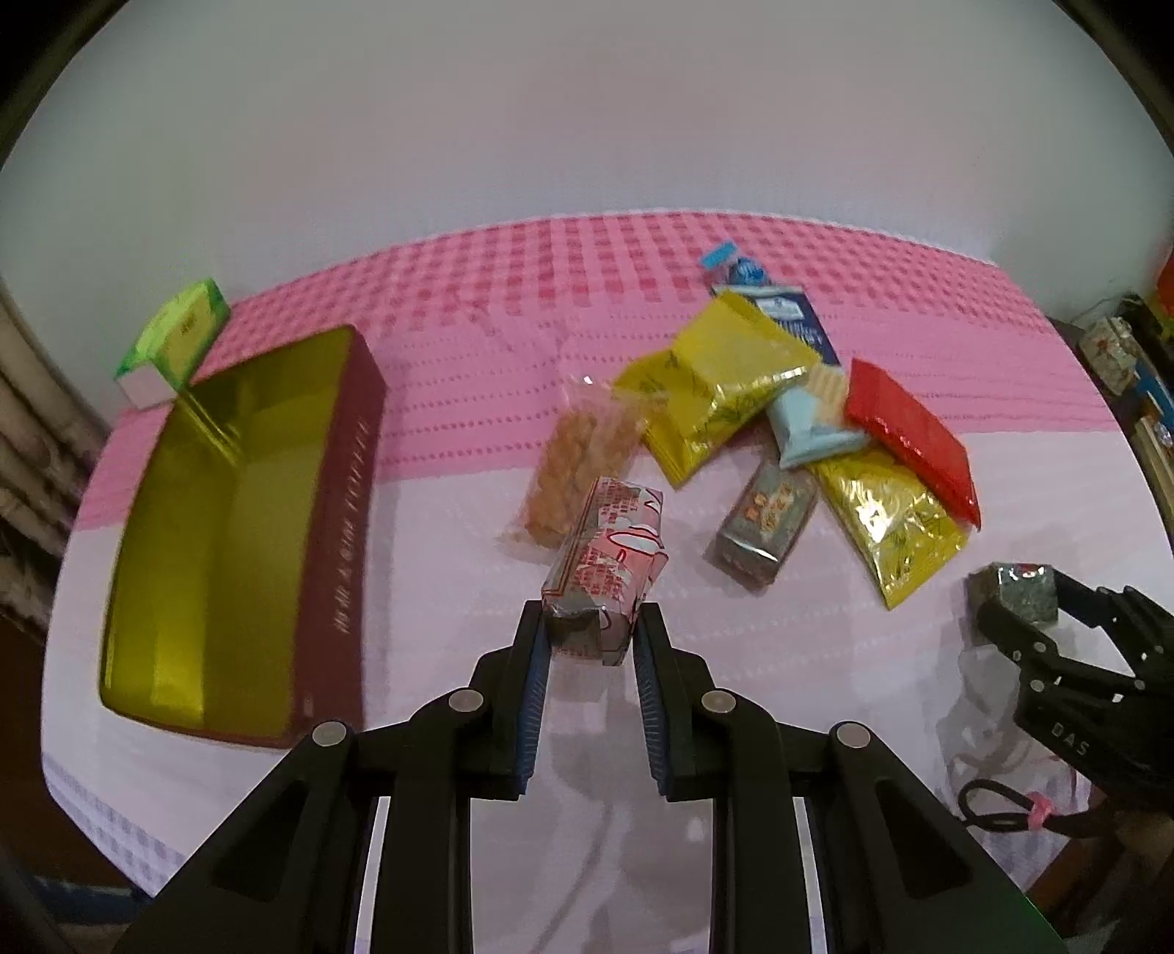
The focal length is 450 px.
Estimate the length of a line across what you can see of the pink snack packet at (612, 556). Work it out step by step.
Actual size ~ 5.3 cm
Edge pixels: (568, 655), (643, 487)
Size in pixels = sqrt((643 - 568)**2 + (655 - 487)**2) = 184 px
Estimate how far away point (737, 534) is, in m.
0.183
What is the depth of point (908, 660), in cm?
16.6
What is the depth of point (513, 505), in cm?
22.3
